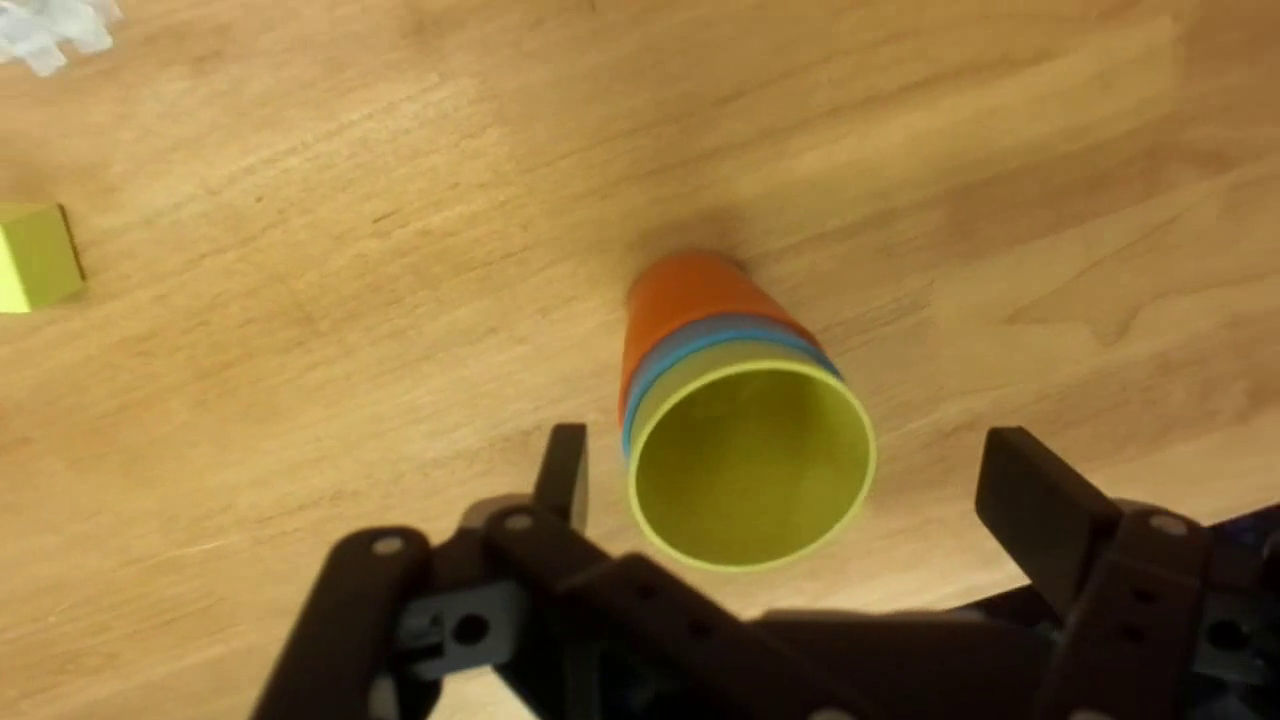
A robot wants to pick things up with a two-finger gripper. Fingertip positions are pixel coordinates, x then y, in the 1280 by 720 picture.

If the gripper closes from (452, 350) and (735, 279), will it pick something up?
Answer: No

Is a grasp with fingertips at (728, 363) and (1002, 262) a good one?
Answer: No

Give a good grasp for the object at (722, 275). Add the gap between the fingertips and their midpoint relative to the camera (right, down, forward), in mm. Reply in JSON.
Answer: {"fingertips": [[607, 474], [869, 377]], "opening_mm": 90, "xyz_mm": [30, 20, 238]}

